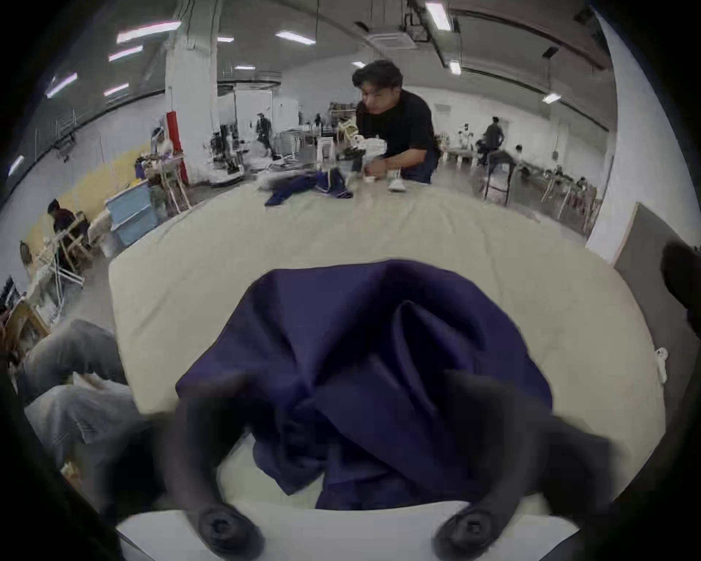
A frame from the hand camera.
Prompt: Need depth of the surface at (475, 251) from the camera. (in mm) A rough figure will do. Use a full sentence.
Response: Looking through the camera, the surface at (475, 251) is about 416 millimeters away.

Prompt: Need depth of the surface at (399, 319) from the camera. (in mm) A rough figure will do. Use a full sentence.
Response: Looking through the camera, the surface at (399, 319) is about 126 millimeters away.

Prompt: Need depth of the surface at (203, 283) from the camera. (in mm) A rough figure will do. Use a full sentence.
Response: Looking through the camera, the surface at (203, 283) is about 338 millimeters away.

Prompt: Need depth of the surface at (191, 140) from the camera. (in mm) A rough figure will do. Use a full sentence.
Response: Looking through the camera, the surface at (191, 140) is about 2468 millimeters away.

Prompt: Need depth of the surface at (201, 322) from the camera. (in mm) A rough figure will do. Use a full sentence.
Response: Looking through the camera, the surface at (201, 322) is about 269 millimeters away.

